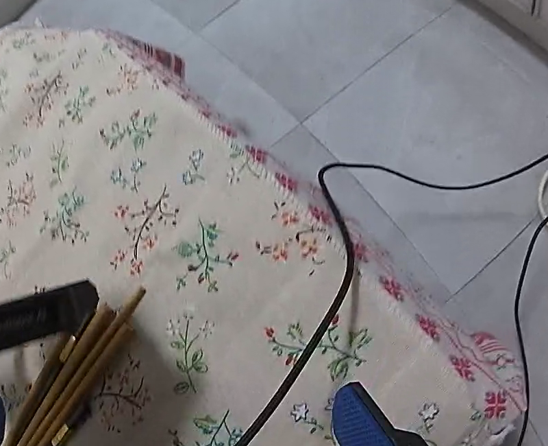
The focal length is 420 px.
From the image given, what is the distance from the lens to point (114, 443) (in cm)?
22.0

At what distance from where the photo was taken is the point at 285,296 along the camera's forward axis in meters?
0.222

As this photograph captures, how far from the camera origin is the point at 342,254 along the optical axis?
223 mm

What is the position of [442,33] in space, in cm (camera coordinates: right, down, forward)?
(26.9, -28.5, 55.9)

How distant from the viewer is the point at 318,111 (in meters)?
0.577

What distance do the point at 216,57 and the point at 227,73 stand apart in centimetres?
4.7

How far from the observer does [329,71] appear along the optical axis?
23.36 inches

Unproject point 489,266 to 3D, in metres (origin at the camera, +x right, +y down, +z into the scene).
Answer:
(0.254, 0.041, 0.445)

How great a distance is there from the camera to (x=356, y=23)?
23.99 inches

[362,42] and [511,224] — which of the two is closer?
[511,224]

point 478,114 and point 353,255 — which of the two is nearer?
point 353,255

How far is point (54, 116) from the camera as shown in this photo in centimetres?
34.3

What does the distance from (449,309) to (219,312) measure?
0.318 meters

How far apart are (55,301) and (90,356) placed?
0.297 ft

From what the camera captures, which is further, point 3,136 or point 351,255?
point 3,136

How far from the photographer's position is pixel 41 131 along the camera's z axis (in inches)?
13.50

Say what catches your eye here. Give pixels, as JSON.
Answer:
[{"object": "black cable", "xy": [314, 344]}]

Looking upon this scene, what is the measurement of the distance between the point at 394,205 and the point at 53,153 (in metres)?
0.381
